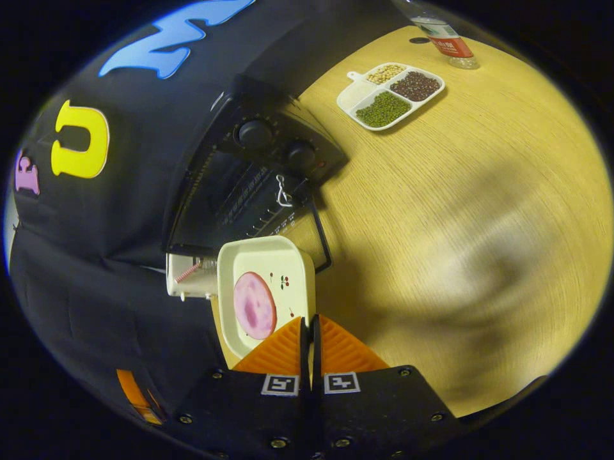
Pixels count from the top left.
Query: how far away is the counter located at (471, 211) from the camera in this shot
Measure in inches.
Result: Roughly 6.0 in from the viewpoint.
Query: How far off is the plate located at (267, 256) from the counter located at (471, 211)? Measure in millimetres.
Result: Straight line: 207 mm.
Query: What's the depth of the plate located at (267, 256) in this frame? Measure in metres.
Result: It's roughly 0.185 m from the lens.
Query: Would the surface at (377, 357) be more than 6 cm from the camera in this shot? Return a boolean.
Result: True
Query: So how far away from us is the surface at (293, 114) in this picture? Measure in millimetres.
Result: It's about 207 mm away.
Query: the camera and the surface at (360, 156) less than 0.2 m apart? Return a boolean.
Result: False
